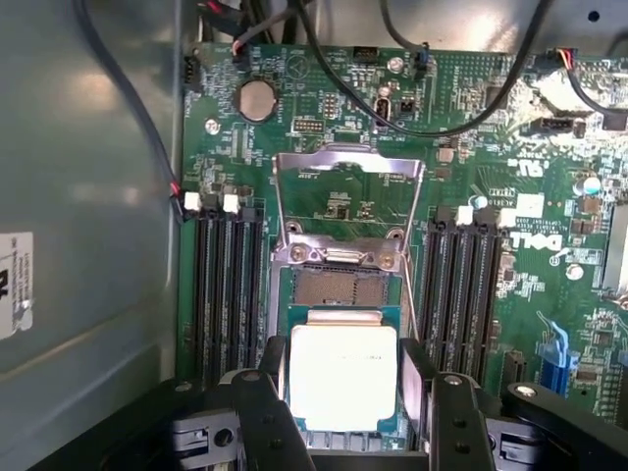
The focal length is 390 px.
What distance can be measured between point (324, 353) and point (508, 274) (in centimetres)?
12.2

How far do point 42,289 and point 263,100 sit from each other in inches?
5.27

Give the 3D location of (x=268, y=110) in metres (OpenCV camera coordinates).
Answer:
(-0.024, -0.068, 0.203)

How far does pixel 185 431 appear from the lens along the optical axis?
0.299ft

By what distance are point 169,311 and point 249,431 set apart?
0.155 meters

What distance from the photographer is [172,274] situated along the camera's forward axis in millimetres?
216

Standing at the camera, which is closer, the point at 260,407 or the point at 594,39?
the point at 260,407

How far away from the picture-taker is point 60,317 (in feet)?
0.435

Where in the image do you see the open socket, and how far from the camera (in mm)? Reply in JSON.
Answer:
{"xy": [338, 286], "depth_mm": 208}

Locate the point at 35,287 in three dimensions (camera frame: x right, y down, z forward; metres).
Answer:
(-0.088, 0.015, 0.121)

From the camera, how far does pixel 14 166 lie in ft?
0.360

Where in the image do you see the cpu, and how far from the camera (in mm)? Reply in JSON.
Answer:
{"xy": [343, 367], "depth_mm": 138}

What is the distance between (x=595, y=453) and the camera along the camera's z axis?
0.078 meters

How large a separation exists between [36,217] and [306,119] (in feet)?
0.437

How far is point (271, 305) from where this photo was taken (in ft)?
0.710

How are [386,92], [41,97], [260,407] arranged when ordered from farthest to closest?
[386,92], [41,97], [260,407]

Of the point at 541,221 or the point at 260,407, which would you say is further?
the point at 541,221

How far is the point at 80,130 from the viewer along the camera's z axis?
0.136 meters

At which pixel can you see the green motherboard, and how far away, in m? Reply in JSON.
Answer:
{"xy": [323, 107], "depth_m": 0.205}

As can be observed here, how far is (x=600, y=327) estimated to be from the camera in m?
0.204
